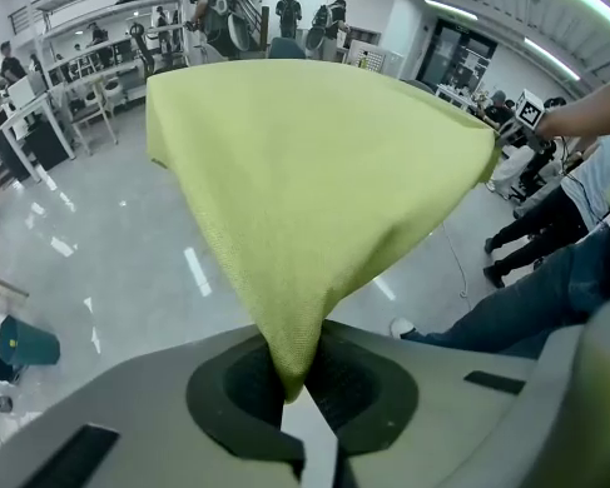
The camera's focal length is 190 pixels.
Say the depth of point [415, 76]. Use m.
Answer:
5.77
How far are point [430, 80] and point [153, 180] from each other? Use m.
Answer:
10.14
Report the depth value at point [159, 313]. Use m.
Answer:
1.06
